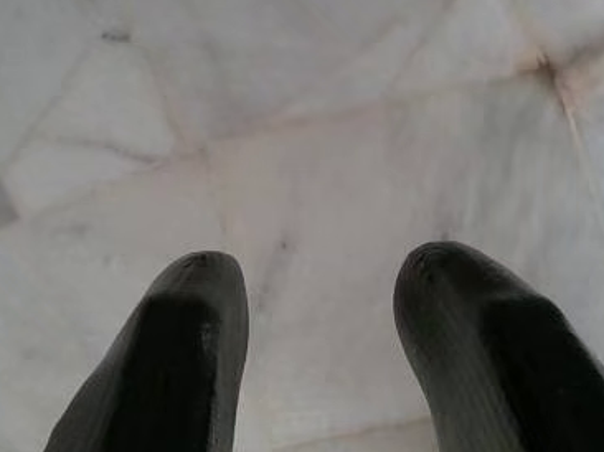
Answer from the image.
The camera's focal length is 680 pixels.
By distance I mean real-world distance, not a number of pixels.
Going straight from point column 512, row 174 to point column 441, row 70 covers 132 millimetres.
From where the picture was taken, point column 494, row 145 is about 691 millimetres away.
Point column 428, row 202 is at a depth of 689 millimetres.
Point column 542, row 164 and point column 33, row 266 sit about 557 millimetres from each other.
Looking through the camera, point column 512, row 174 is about 684 millimetres away.
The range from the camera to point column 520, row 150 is 687 millimetres.
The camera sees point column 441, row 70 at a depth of 710 millimetres.
